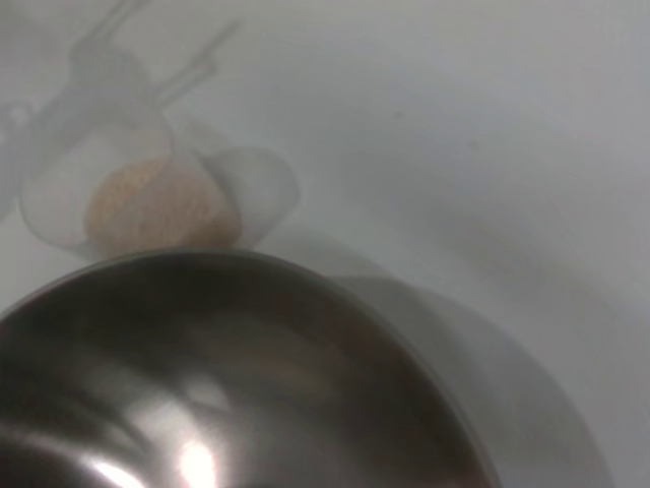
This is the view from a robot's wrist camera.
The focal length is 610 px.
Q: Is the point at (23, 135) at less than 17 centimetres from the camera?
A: no
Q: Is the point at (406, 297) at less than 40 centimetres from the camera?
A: yes
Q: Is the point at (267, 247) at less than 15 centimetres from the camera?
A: no
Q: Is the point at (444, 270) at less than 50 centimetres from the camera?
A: yes
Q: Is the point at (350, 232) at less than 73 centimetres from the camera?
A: yes
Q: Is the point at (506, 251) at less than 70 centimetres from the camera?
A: yes
